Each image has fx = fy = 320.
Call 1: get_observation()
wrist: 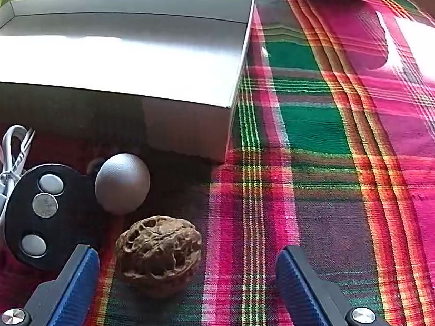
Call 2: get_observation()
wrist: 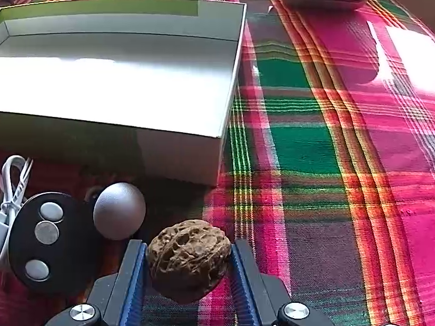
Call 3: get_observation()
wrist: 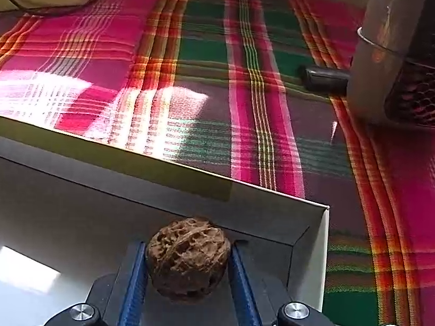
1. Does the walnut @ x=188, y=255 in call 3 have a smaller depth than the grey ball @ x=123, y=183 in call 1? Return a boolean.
true
